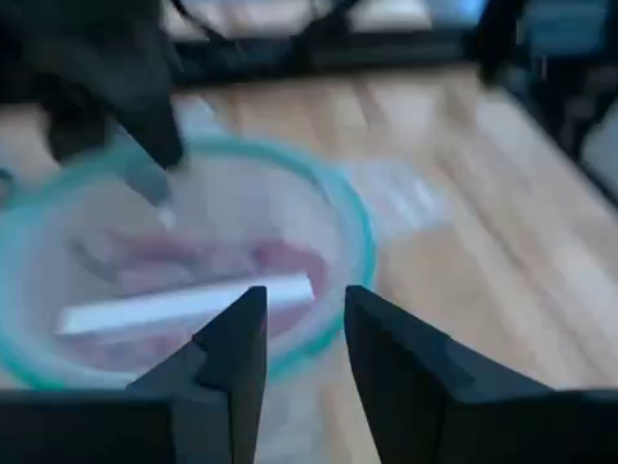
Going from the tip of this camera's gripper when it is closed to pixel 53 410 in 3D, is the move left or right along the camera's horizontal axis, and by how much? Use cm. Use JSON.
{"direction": "left", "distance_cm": 2.1}

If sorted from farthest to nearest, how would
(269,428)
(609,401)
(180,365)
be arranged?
(269,428), (180,365), (609,401)

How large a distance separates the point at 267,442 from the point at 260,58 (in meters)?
0.38

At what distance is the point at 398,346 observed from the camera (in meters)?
0.07

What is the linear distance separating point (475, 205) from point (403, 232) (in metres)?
0.07

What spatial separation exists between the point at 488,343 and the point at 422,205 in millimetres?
125

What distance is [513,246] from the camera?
338 mm

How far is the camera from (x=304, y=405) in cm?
24.5

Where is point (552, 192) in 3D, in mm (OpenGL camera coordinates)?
(212, 34, -383)

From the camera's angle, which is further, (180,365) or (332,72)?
(332,72)

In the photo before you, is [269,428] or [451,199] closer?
[269,428]

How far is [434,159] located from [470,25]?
8.08 inches

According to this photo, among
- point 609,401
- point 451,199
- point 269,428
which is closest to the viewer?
point 609,401

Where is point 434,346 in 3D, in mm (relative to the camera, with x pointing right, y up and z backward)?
(21, -20, -74)

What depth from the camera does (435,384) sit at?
6.2 centimetres

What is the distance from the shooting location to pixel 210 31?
0.45m

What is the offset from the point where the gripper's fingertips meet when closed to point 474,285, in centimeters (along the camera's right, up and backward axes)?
(11.8, -1.9, -20.1)

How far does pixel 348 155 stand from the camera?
38.8 cm

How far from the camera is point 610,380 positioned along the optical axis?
0.902ft

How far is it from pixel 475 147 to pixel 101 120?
34.2 centimetres

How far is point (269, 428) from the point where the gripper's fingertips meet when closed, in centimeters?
15.5

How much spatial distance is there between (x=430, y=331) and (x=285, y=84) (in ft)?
1.39

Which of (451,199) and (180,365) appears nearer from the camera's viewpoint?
(180,365)

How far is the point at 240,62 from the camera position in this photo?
44.2cm

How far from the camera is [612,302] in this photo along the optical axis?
31.5 cm

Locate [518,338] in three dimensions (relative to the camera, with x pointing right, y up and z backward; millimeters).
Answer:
(138, -71, -288)

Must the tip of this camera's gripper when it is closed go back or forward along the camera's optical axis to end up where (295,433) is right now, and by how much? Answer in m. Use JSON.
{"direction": "forward", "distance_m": 0.125}
